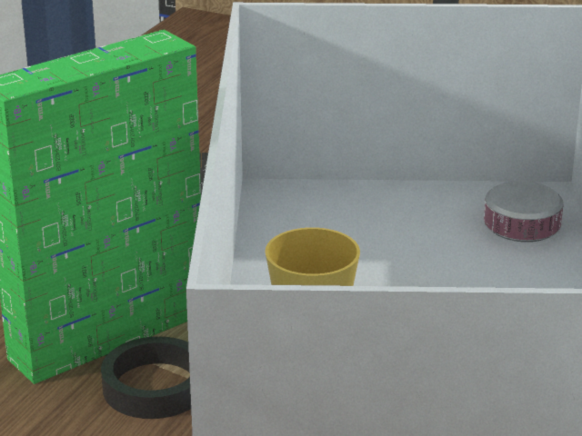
distance camera pixel <141, 348>
Measure in feet. Round it. Answer in JSON.
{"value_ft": 5}

How far is the box at <96, 200> from where the picture was taken? Measure in feet. Round it. Answer in JSON.
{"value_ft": 4}

quick check: the can at <523, 211> or pixel <70, 268> closer to cam? Answer in JSON.
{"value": "pixel <70, 268>"}

Which one is less deep in the scene, pixel <500, 102> or pixel <179, 413>? Answer in JSON.
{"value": "pixel <179, 413>"}

What's the z-distance of pixel <486, 148> from the camera? Measure in feet. Round it. Answer in JSON.
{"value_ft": 6}

I'd like the distance from the camera to pixel <229, 270>. Measure in feet. Round it. Answer in JSON.
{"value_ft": 5}

